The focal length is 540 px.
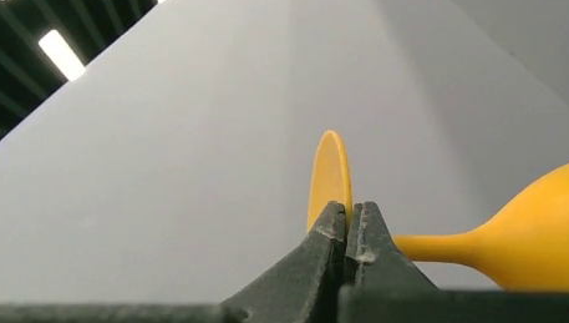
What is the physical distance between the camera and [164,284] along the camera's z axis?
0.72 meters

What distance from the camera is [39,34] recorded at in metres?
3.15

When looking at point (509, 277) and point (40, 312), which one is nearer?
point (40, 312)

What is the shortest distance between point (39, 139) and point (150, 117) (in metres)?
0.14

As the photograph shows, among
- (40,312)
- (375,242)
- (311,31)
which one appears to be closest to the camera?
(40,312)

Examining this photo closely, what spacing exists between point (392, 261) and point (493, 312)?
0.06 meters

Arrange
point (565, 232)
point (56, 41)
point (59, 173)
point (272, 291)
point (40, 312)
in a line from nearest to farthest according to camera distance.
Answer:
point (40, 312) → point (272, 291) → point (565, 232) → point (59, 173) → point (56, 41)

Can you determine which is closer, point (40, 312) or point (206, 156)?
point (40, 312)

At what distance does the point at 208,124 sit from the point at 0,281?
0.31m

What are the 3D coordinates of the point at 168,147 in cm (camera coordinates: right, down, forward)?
(-14.9, -1.8, 75.0)

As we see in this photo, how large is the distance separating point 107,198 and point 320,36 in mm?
362

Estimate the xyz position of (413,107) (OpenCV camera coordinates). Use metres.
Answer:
(0.193, -0.080, 0.784)

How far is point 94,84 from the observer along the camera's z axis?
2.482ft

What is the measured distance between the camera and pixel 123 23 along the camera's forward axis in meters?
3.55

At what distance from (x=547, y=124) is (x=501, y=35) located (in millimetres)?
158

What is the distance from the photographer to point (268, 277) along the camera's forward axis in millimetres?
93

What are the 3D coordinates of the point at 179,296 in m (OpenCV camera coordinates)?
(-0.129, 0.171, 0.721)

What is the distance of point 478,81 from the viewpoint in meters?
0.80

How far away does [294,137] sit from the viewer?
764 mm

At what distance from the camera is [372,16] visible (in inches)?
31.54

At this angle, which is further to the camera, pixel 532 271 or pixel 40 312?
pixel 532 271

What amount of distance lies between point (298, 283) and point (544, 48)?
2.583 ft

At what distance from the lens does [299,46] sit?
785mm
